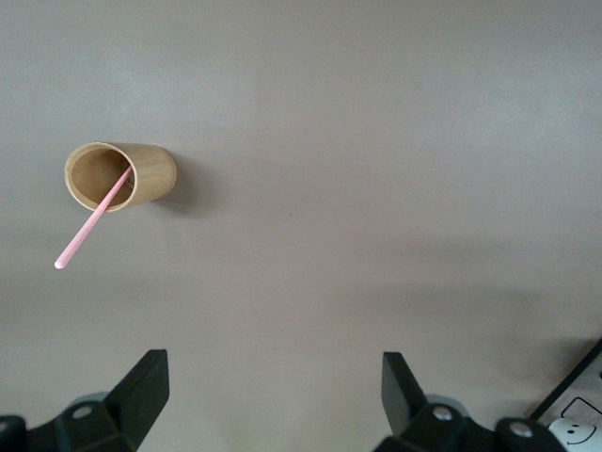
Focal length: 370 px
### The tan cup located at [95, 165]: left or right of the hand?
Hmm, left.

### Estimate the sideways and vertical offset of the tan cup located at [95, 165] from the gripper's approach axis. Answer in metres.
Move the gripper 0.246 m left and 0.103 m up.

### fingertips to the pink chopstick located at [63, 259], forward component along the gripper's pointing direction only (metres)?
Estimated 0.190 m.

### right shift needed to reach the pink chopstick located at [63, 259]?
no

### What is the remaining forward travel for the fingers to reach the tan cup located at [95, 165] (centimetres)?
It's 30.3 cm.

